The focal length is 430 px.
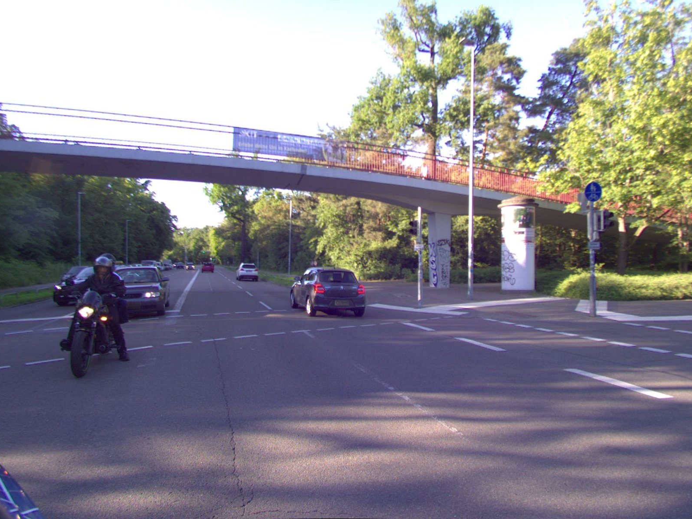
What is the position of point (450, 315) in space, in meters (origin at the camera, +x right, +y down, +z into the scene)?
(3.19, 1.65, 13.32)

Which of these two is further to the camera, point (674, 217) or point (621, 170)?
point (674, 217)

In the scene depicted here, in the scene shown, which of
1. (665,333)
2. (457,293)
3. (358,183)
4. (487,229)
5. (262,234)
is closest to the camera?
(665,333)

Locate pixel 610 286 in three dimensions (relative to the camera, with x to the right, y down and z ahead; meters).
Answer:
(10.25, 1.00, 16.97)

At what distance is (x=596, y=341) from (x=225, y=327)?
25.8ft

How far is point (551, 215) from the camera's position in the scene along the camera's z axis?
80.5 ft

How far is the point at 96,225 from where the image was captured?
6639 cm

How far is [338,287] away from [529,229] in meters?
11.0

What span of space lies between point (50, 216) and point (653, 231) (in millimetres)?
45776

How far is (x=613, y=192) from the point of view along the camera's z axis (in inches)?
665

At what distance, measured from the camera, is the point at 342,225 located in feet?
117

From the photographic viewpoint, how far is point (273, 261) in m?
56.4

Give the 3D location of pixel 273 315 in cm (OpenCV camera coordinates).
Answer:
(-209, 155, 1231)

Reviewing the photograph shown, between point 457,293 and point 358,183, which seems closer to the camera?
point 457,293

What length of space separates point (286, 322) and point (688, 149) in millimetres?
19310

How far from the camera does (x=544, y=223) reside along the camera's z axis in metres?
29.2

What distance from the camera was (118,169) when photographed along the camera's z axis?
17446 millimetres

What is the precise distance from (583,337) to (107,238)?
199 feet

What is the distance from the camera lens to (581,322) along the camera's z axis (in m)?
11.7

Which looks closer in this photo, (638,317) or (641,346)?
(641,346)

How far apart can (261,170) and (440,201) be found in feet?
31.1

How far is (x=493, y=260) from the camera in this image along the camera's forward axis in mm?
32227

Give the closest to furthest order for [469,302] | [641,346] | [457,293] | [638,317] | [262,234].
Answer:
[641,346] → [638,317] → [469,302] → [457,293] → [262,234]
